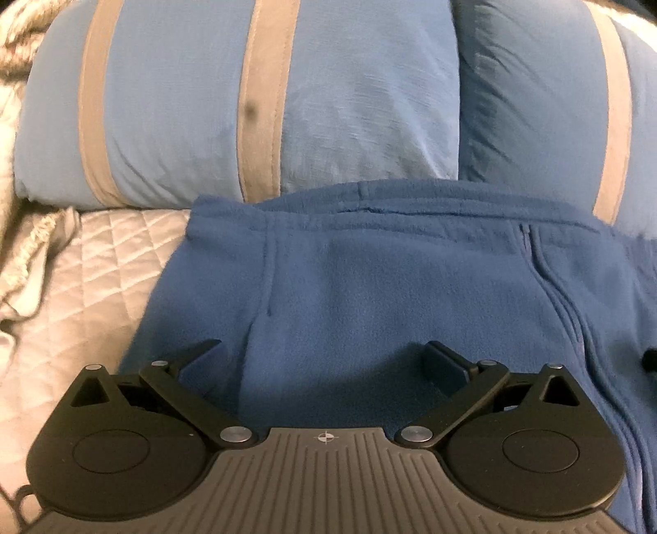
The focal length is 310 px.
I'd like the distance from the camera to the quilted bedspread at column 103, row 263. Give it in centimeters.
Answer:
About 24.2 centimeters.
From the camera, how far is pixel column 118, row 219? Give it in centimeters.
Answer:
About 28.8 centimeters.
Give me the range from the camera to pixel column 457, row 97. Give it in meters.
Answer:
About 0.233 meters.
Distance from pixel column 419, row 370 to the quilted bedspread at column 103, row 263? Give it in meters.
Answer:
About 0.294 meters.
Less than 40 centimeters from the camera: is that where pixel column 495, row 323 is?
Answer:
Yes.
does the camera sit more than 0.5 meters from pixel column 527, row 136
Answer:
No.
